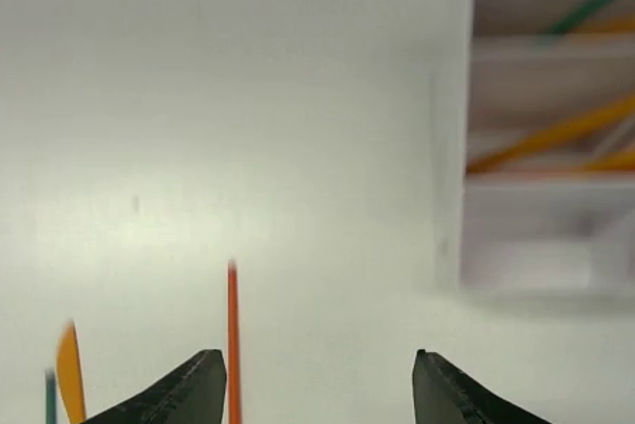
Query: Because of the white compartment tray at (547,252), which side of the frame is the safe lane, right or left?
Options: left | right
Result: left
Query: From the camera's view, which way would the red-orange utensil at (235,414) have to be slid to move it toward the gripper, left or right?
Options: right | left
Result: right
